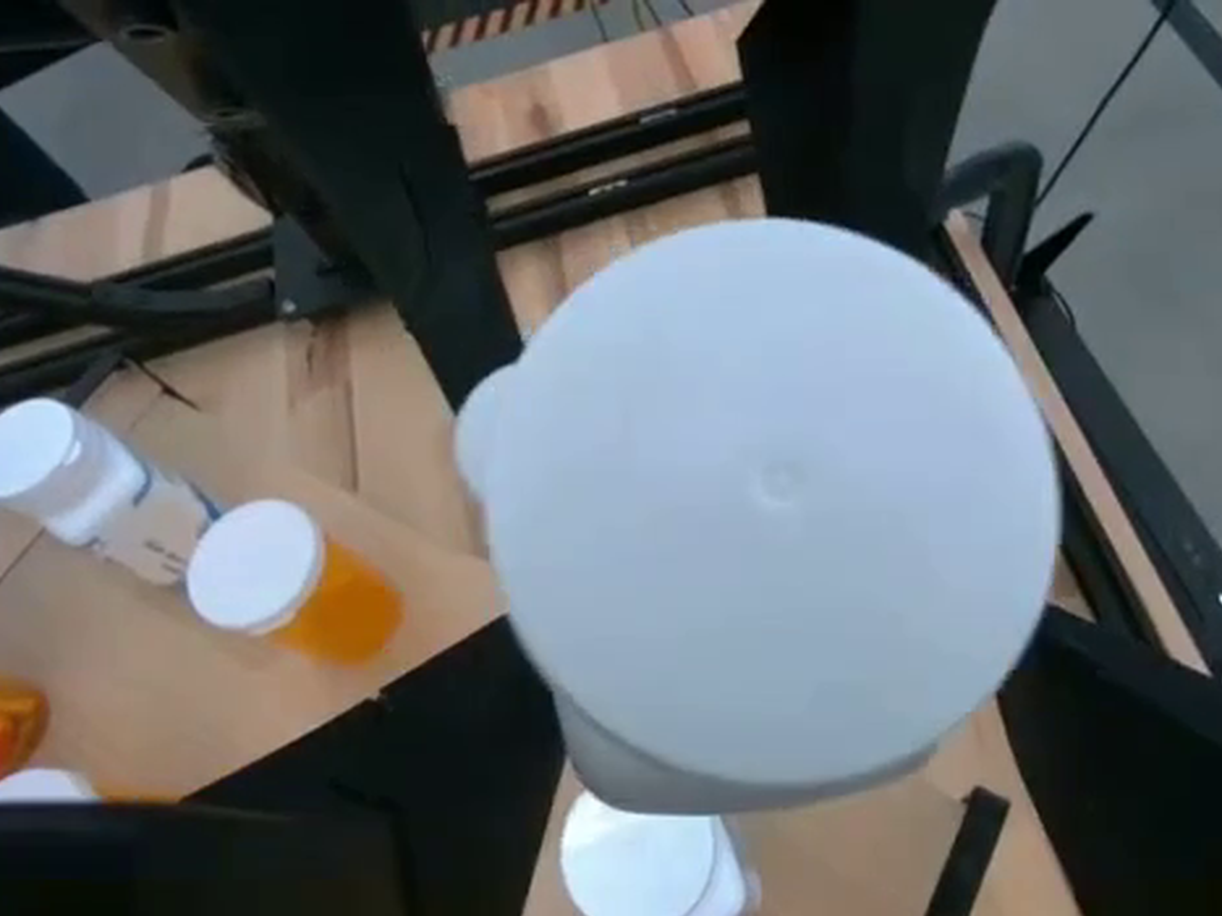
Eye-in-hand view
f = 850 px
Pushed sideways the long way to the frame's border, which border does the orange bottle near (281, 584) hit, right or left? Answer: right
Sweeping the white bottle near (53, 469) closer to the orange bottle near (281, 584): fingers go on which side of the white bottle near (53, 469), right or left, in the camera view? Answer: left
